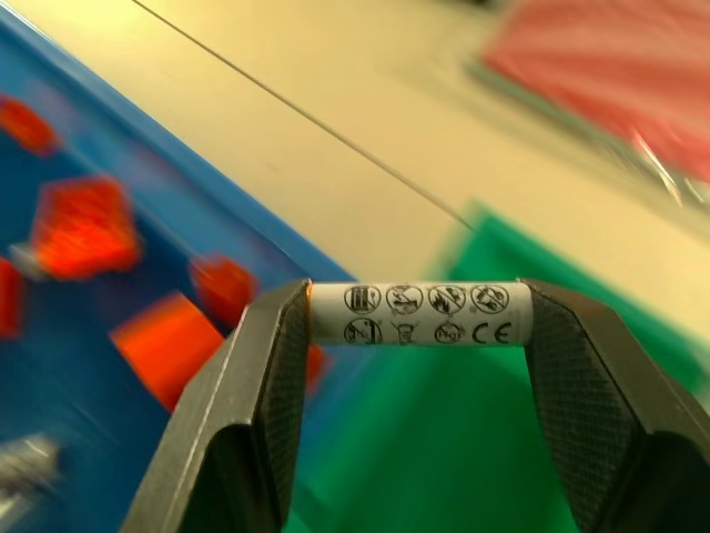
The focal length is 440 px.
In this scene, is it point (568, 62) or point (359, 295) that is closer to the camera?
point (359, 295)

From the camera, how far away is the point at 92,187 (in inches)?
8.10

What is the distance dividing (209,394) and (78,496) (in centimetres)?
13.9

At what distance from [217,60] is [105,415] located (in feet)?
0.824

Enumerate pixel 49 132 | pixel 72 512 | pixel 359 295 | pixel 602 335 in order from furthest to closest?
1. pixel 49 132
2. pixel 72 512
3. pixel 359 295
4. pixel 602 335

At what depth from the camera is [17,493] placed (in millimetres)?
155

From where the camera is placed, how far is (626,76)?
311 millimetres

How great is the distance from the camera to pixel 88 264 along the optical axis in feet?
0.614

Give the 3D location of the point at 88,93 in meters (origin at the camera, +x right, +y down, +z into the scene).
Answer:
(-0.134, -0.088, 0.221)

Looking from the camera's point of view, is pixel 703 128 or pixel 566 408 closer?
pixel 566 408

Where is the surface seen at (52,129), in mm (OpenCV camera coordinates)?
(-156, -72, 226)

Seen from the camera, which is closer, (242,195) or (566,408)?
(566,408)

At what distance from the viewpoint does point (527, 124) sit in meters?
0.310

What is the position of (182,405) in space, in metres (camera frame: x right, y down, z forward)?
(-0.024, 0.020, 0.063)

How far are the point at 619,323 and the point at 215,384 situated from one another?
0.065 meters

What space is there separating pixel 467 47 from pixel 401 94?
77 mm

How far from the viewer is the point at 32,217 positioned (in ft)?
0.687

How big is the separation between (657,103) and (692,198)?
0.230 feet

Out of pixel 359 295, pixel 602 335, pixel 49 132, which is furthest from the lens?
pixel 49 132

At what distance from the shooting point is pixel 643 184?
0.295m

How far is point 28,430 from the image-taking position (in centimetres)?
16.5

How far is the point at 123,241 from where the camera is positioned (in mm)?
193

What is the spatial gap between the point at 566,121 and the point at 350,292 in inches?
10.97
